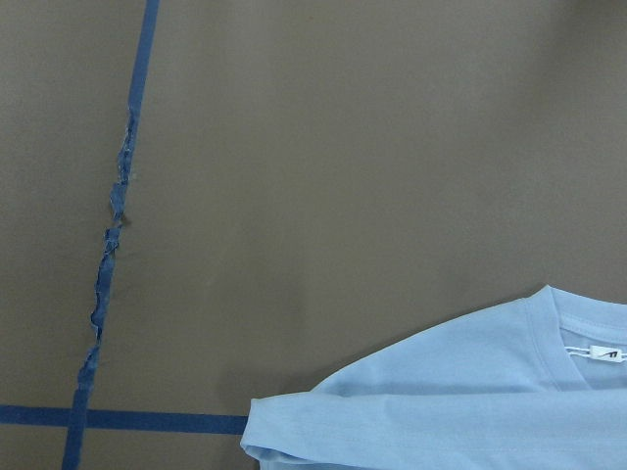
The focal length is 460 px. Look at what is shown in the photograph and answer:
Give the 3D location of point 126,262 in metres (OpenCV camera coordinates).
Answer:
(-0.118, 0.016, 0.287)

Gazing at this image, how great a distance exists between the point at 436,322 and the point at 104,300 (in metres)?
0.204

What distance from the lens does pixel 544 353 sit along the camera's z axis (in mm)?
271

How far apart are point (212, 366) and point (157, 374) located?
3.2 cm

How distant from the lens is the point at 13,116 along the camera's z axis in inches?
12.40

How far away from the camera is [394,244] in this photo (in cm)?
29.4

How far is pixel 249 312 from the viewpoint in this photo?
0.917ft

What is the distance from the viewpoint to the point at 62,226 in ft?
0.960

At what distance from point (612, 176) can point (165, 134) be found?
30.8 centimetres

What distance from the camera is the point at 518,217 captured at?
0.985ft

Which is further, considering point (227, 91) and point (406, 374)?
point (227, 91)

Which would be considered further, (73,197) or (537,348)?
(73,197)

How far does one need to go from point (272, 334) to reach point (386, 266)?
0.271ft

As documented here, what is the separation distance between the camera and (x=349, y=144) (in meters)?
0.314

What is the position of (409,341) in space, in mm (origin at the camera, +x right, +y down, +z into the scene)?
(57, 62, 274)

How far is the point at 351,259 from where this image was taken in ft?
0.954

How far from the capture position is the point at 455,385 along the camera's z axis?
0.874 feet

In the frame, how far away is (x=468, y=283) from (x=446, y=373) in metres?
0.058

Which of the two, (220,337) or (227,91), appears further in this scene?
(227,91)

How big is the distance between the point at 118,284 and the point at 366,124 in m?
0.195

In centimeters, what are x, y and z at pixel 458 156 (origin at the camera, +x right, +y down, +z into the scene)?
(10.0, -5.6, 31.3)

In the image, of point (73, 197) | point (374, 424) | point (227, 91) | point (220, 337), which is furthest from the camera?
point (227, 91)

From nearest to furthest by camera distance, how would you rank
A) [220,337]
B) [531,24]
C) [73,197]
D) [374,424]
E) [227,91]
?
1. [374,424]
2. [220,337]
3. [73,197]
4. [227,91]
5. [531,24]
